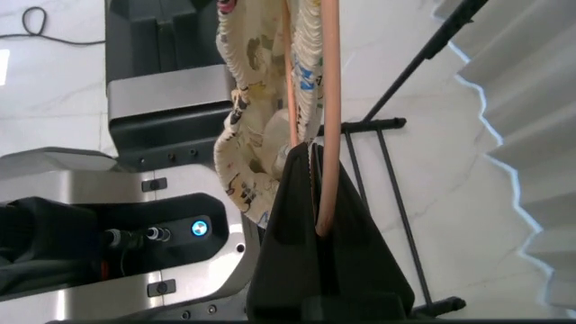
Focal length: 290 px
the depth at pixel x=529, y=111? In centimetres, please. Number only. Answer: 112.1
the depth at pixel x=67, y=92? In centimetres, please. Number only. Answer: 101.8
the depth at pixel x=233, y=305? In centimetres, please. Number only. Answer: 29.3
the depth at pixel x=518, y=127? In centimetres, please. Number only. Answer: 117.7
the depth at pixel x=49, y=168? In centimetres, please. Number only. Answer: 26.7
